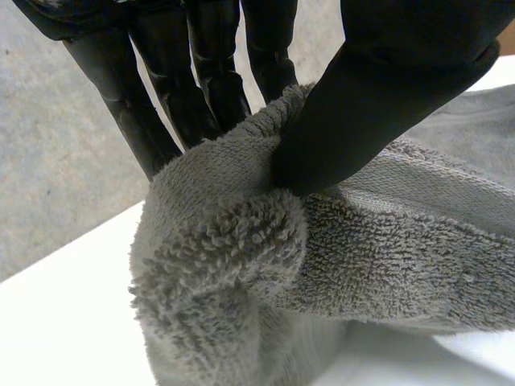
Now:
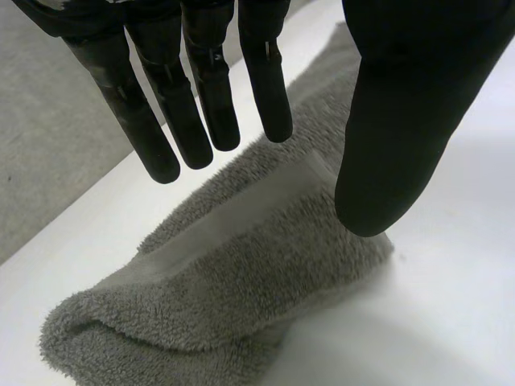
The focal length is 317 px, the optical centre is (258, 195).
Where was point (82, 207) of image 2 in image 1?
[107, 234]
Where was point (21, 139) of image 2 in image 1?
[68, 158]
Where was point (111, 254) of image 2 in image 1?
[123, 303]
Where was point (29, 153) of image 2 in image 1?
[72, 171]
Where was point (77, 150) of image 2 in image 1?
[117, 176]
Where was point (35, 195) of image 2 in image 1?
[67, 211]
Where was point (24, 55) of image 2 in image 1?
[93, 83]
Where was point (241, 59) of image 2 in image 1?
hidden
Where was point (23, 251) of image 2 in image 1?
[42, 265]
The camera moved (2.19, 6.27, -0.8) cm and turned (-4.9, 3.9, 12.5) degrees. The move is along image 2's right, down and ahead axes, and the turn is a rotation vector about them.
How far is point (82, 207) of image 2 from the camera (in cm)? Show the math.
Match in image 1: (107, 234)
Lens distortion: small
Corrected for the turn = (107, 234) rotated by (4.9, -3.9, -12.5) degrees = (91, 243)
Disparity in y = 243 - 207 = 36 px
Pixels from centre = 243 - 195 = 48 px
Depth = (focal length * move down - pixels from centre * move ahead) / disparity = (317 * 6.27 - 48 * (-0.8)) / 36 = (1987.59 - (-38.4)) / 36 = 2025.99 / 36 = 56.3 cm
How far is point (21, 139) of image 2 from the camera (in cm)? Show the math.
Match in image 1: (68, 158)
Lens distortion: small
Corrected for the turn = (68, 158) rotated by (4.9, -3.9, -12.5) degrees = (29, 175)
Disparity in y = 175 - 139 = 36 px
Pixels from centre = 175 - 195 = -20 px
Depth = (focal length * move down - pixels from centre * move ahead) / disparity = (317 * 6.27 - (-20) * (-0.8)) / 36 = (1987.59 - 16) / 36 = 1971.59 / 36 = 54.8 cm
